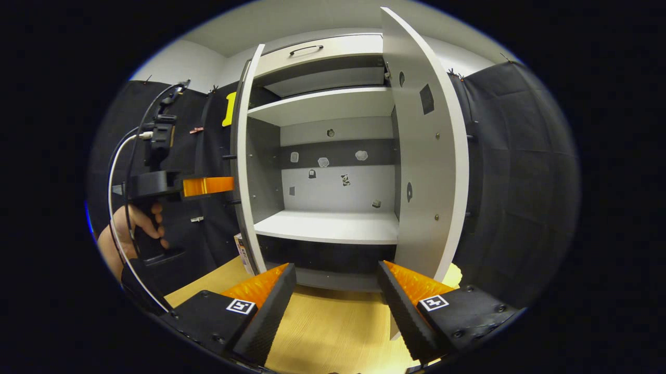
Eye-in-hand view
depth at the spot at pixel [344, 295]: 50.0 centimeters.
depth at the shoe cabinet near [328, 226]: 51.8 centimeters.
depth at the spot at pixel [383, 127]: 58.4 centimeters.
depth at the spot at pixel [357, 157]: 63.2 centimeters.
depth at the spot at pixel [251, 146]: 51.4 centimeters.
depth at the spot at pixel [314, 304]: 45.4 centimeters.
